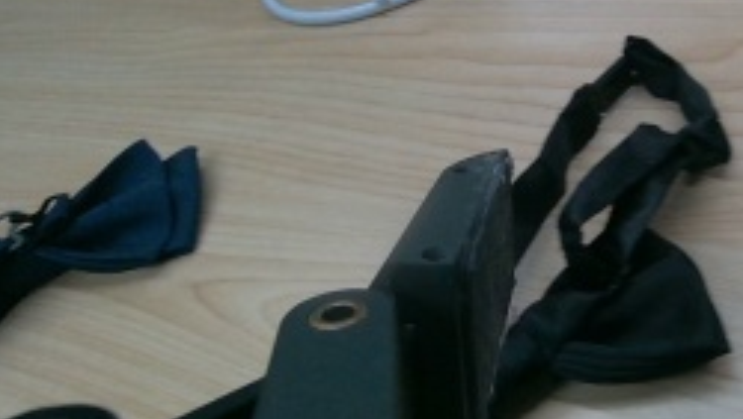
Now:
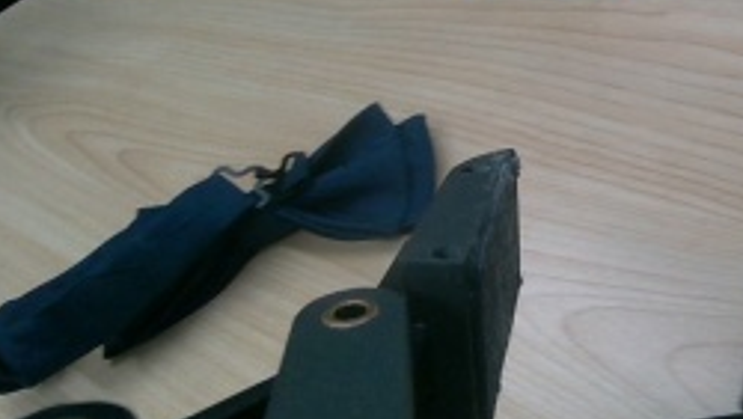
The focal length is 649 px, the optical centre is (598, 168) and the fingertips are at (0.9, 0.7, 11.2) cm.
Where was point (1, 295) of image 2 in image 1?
out of view
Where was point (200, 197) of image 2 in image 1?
out of view
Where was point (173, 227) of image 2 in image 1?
out of view
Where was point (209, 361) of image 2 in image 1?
out of view
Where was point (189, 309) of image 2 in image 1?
out of view
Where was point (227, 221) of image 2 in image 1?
out of view
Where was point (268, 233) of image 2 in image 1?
[32, 275]
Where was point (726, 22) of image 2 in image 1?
[477, 35]
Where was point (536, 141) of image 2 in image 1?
[299, 159]
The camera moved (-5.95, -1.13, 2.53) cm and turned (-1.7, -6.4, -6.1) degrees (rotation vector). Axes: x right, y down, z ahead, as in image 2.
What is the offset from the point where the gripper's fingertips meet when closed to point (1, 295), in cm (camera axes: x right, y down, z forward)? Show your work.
Match in image 1: out of view, so can't triangulate
Depth ≈ 23.4 cm
Right of the camera ≈ -21.8 cm
Down from the camera ≈ 4.6 cm
Offset = (right, down, depth) − fingertips = (-21.8, 4.6, 23.4) − (0.9, 0.7, 11.2) = (-22.7, 3.9, 12.2) cm
Between the fingers? no
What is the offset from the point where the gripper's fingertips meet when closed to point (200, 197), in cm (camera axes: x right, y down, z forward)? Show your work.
Match in image 1: out of view, so can't triangulate
Depth ≈ 19.4 cm
Right of the camera = (x − centre x) × depth ÷ focal length = (200 − 598) × 19.4 ÷ 649 = -11.9 cm
Down from the camera = (y − centre y) × depth ÷ focal length = (197 − 168) × 19.4 ÷ 649 = 0.9 cm
Offset = (right, down, depth) − fingertips = (-11.9, 0.9, 19.4) − (0.9, 0.7, 11.2) = (-12.8, 0.2, 8.2) cm
Between the fingers? no
